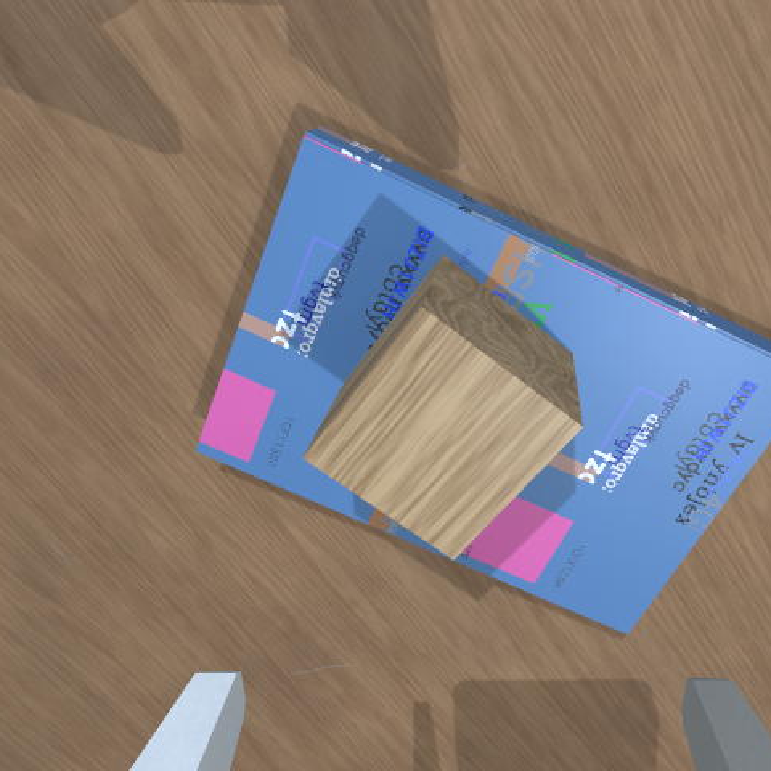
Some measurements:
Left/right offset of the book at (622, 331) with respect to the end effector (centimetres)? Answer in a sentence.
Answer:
Lining my fingers up with the book at (622, 331) takes a sideways move of 4.9 centimetres to the right.
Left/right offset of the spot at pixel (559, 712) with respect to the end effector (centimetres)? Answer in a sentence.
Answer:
Lining my fingers up with the spot at pixel (559, 712) takes a sideways move of 4.2 centimetres to the right.
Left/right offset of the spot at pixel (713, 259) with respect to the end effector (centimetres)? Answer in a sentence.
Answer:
Lining my fingers up with the spot at pixel (713, 259) takes a sideways move of 7.9 centimetres to the right.
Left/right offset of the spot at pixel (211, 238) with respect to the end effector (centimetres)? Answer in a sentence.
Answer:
Lining my fingers up with the spot at pixel (211, 238) takes a sideways move of 8.4 centimetres to the left.
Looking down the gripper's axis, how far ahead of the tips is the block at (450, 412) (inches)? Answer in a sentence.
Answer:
Along where the gripper points, the separation between its tips and the block at (450, 412) is 3.5 inches.
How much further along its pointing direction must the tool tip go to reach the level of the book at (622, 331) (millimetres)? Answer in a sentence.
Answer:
Counting only the direction the gripper points, the book at (622, 331) is ahead of the jaw tips by 135 millimetres.
